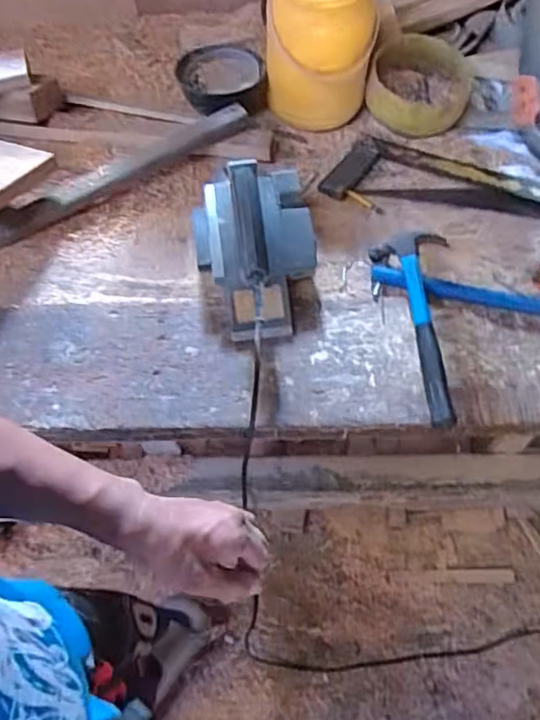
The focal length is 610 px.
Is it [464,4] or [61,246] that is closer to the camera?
[61,246]

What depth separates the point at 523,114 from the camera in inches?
36.62

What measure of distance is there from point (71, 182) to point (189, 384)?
40.4cm

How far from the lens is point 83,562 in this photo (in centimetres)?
137.8

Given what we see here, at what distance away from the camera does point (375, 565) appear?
136.4 cm

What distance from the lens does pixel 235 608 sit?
4.383 ft

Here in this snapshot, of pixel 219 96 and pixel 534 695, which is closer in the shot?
pixel 219 96

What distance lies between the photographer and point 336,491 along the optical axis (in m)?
0.937

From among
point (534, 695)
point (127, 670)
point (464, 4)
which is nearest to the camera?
point (127, 670)

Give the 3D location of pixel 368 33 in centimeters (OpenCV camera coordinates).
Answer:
(13.8, -45.7, 84.1)

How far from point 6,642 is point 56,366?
1.581ft

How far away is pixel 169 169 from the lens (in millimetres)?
939

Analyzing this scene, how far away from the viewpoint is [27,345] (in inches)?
30.96

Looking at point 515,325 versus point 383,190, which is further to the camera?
point 383,190

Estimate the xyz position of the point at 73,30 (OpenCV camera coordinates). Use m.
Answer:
(-0.384, -0.641, 1.178)

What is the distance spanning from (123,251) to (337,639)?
0.937 metres

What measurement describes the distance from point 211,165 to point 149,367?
36.5cm

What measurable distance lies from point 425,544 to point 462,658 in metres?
0.234

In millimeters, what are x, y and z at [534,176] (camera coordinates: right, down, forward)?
(403, -279, 915)

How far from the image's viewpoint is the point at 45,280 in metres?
0.857

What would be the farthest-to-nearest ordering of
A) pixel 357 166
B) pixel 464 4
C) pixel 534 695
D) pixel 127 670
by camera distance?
pixel 534 695
pixel 464 4
pixel 357 166
pixel 127 670

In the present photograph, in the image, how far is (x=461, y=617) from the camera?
4.301 feet

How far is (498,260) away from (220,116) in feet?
1.563
